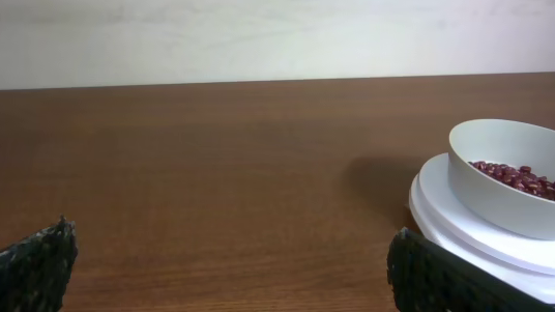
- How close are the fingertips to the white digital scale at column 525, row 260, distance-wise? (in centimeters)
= 26.8
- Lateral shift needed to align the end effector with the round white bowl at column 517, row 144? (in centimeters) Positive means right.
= +26.7
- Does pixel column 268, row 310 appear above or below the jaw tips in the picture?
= below
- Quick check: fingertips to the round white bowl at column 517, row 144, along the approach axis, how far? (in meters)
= 0.207
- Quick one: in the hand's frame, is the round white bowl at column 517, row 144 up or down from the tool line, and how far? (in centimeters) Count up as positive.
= -8.3
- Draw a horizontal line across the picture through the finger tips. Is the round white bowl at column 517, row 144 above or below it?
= above
